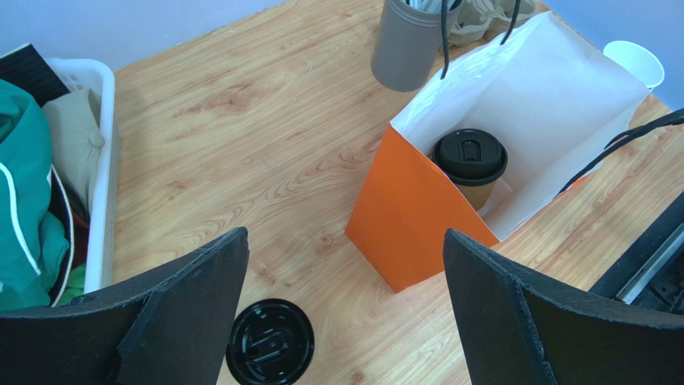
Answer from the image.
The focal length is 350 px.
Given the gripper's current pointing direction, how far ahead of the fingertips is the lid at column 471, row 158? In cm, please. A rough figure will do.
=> 22 centimeters
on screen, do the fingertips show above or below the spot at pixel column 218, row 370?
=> Above
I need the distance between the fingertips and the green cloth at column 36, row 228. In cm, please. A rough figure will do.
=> 33 centimeters
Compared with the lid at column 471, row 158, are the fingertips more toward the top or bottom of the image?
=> Bottom
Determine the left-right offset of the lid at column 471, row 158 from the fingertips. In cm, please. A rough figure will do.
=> Right by 15 centimeters
